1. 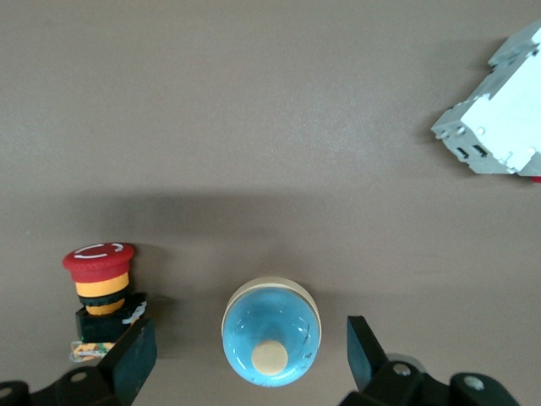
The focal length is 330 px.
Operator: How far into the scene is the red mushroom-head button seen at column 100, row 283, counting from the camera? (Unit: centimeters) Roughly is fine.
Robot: 19 cm
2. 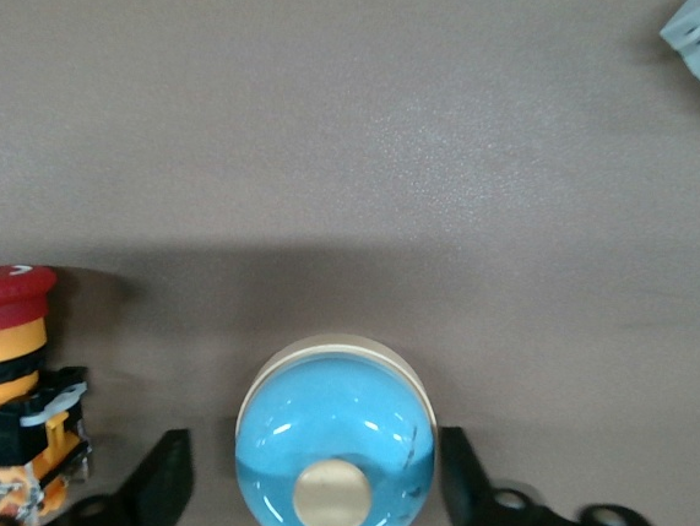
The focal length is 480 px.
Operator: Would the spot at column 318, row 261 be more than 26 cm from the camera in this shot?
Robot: nope
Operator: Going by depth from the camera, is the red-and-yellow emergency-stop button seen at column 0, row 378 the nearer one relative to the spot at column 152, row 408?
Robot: yep
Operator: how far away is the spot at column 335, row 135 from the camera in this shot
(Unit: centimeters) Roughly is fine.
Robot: 15 cm
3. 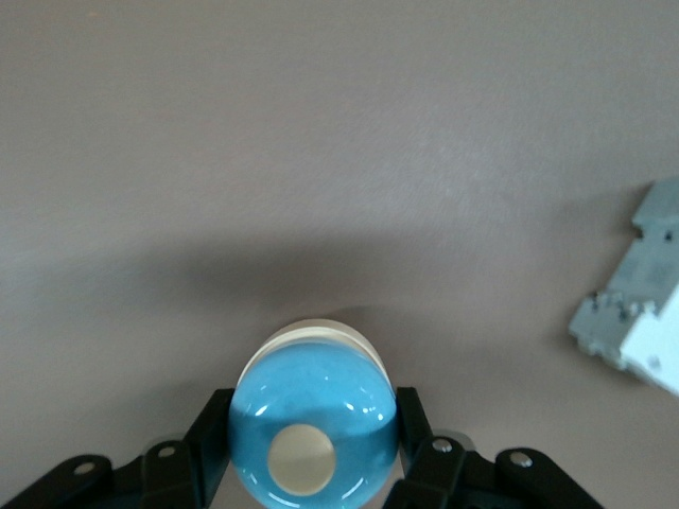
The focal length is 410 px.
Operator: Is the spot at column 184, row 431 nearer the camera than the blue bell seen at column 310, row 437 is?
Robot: nope
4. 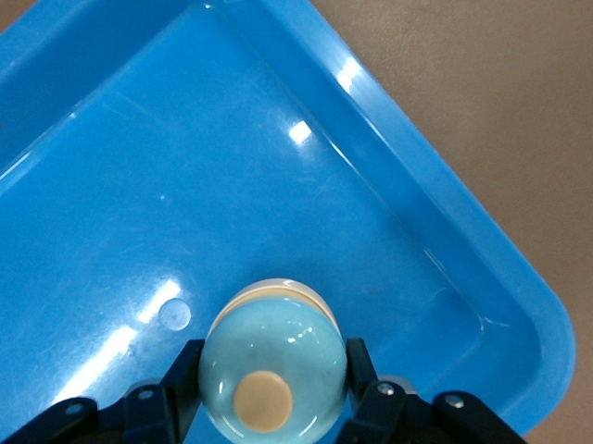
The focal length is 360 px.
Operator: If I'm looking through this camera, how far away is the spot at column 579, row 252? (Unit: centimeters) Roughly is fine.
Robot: 18 cm
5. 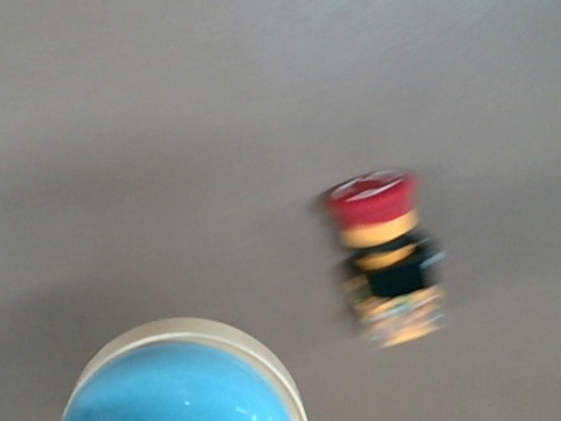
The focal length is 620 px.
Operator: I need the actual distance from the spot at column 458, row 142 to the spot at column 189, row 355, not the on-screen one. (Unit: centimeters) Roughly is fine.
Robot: 21 cm
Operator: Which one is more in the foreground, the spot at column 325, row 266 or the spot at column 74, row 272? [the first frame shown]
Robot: the spot at column 74, row 272
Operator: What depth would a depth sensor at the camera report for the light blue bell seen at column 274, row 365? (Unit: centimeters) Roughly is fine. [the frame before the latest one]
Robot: 13 cm
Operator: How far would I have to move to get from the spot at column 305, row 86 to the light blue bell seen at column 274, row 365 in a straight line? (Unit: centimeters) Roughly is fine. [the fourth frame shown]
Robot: 12 cm
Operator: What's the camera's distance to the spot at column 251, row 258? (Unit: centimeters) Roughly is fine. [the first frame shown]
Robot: 21 cm
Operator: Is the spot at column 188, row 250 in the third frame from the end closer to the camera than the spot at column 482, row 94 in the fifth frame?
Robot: yep
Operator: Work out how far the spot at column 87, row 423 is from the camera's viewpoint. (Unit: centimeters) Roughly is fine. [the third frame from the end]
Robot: 18 cm
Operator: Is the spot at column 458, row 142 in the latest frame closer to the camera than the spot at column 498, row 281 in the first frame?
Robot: nope
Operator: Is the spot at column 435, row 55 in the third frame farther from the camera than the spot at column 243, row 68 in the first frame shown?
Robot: nope
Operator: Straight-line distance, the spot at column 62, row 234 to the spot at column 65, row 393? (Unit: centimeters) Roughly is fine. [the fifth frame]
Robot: 9 cm
